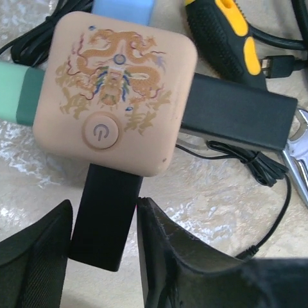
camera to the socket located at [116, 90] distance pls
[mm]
91 millimetres
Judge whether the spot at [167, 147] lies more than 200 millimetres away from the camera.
No
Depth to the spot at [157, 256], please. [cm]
8.5 centimetres
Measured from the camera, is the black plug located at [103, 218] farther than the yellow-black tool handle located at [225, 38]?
No
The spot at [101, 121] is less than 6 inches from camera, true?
Yes
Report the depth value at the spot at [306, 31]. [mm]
186 millimetres
